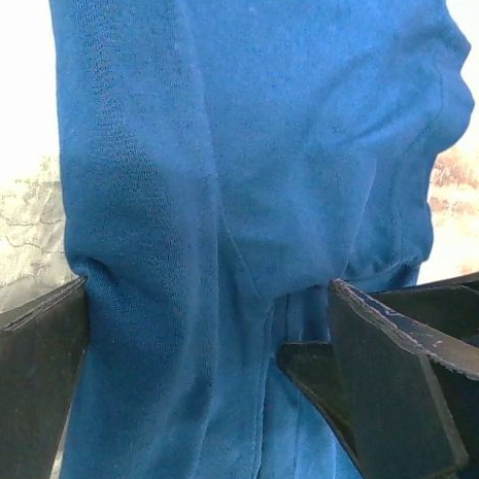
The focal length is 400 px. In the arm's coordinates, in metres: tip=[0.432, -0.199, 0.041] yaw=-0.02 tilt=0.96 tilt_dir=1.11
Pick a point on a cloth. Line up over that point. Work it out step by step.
Cloth: at (253, 134)
Spot straight below the gripper: (204, 285)
Offset right in the picture ≈ 0.026 m
Offset up in the picture ≈ 0.062 m
Picture right, in the arm's axes = (cos(yaw), sin(yaw)) = (cos(-0.02), sin(-0.02)) = (1.000, -0.020)
Picture up, in the arm's axes = (-sin(yaw), cos(yaw)) = (0.020, 1.000)
Move = offset right × picture right + offset up × picture up = 0.026 × (1.000, -0.020) + 0.062 × (0.020, 1.000) = (0.027, 0.061) m
Goal = tip + move = (0.432, -0.199) + (0.027, 0.061) = (0.459, -0.138) m
Distance to move = √(0.027² + 0.061²) = 0.067 m
Lined up already (within 0.02 m)? 0.067 ≥ 0.02, so no
